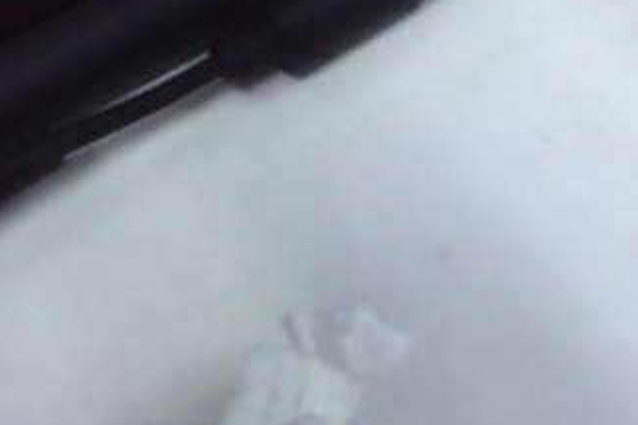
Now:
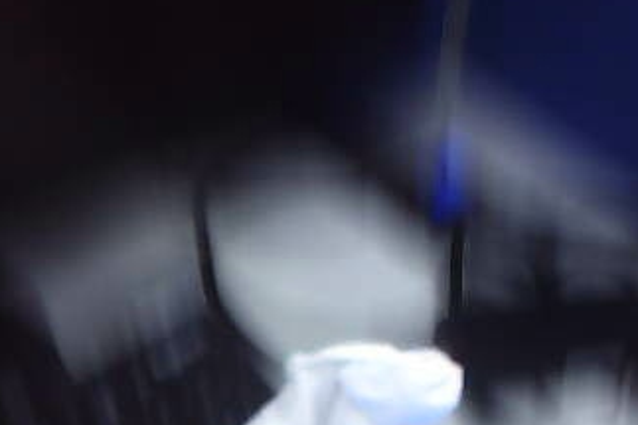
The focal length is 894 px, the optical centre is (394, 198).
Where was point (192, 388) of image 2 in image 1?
out of view
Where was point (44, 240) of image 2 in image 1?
out of view
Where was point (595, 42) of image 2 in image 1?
out of view
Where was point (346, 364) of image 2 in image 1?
moved
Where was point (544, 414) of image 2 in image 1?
out of view
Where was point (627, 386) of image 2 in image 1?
out of view
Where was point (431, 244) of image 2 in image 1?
out of view
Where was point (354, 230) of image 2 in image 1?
out of view
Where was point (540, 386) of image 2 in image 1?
out of view
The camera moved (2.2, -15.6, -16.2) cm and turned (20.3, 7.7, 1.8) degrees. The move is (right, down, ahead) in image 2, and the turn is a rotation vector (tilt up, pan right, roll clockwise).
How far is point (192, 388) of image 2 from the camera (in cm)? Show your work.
In image 1: out of view, so can't triangulate
Depth by eye ≈ 40.4 cm
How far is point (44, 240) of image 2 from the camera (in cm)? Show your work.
In image 1: out of view, so can't triangulate
Depth by eye ≈ 50.2 cm
